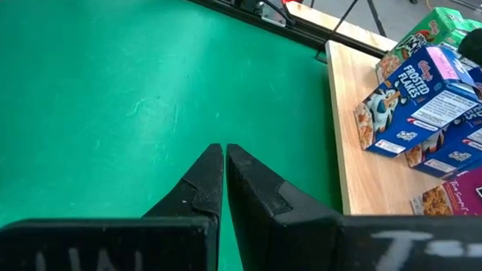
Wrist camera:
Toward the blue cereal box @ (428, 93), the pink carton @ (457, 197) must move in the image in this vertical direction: up.
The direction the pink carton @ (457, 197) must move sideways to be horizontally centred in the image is left.
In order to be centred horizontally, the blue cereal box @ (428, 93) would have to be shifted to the left.
